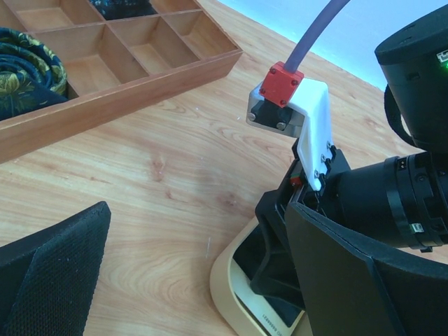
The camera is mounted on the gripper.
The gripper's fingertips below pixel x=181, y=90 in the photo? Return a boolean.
True
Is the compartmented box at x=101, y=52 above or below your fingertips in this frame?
Above
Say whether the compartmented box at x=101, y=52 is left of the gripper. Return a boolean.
True
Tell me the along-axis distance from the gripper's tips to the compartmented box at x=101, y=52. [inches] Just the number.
9.9
